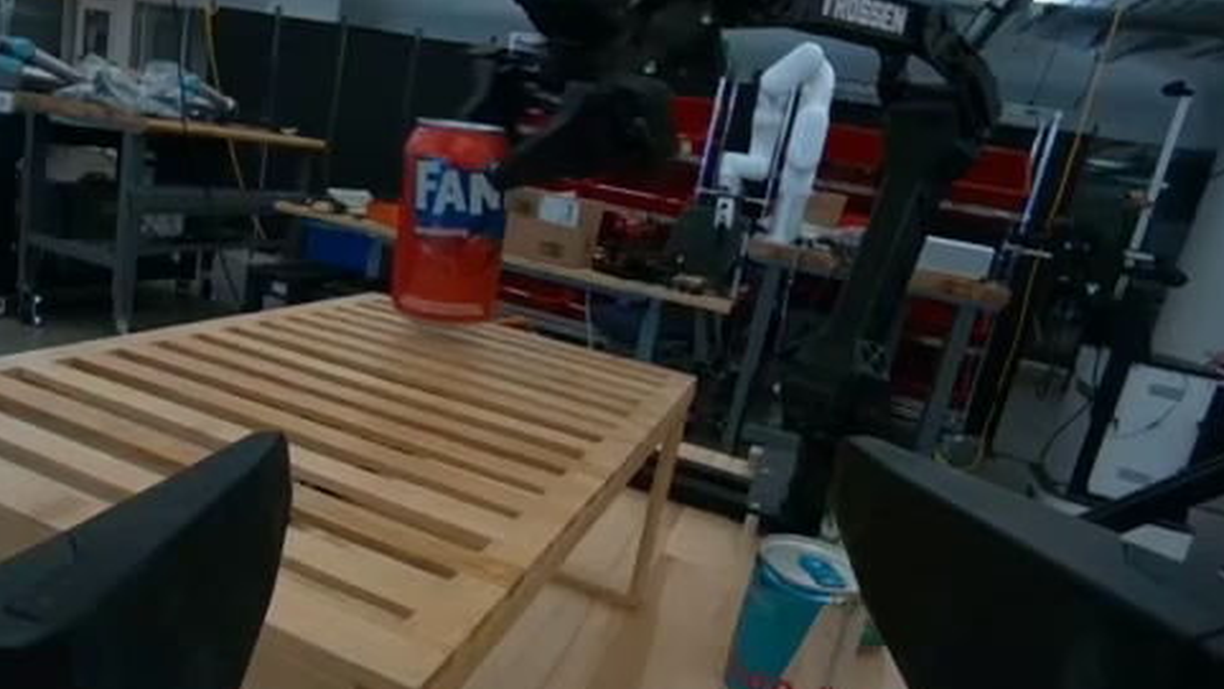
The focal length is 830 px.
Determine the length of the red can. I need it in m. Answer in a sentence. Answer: In the real world, the longest dimension of the red can is about 0.122m.
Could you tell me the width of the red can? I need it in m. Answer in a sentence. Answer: The physical width of the red can comes out to 0.063m.
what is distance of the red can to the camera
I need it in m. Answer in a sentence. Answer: The picture puts the red can at a depth of 0.502m.
